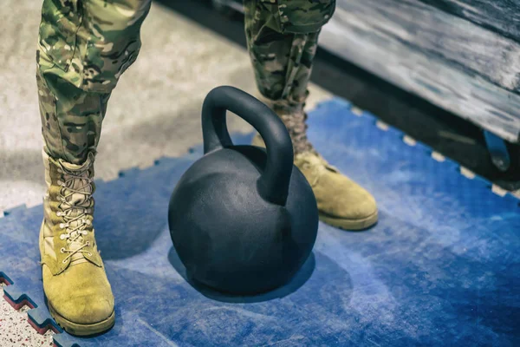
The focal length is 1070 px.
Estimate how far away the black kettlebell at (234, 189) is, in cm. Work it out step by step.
Endpoints: (239, 89), (239, 295)
Actual span: about 31.8 cm
Span in the image = 295 - 89 = 206 px
Distance = focal length * actual span / span in the image = 1070 * 31.8 / 206 = 165.2 cm
